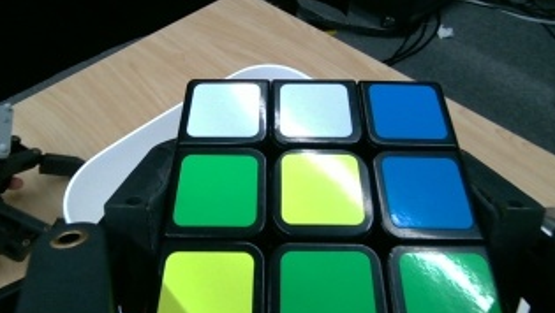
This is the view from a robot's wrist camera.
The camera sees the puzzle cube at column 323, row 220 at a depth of 2.7 inches.
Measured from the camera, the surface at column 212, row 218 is 2.7 inches away.
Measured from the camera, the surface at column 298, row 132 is 3.2 inches away.
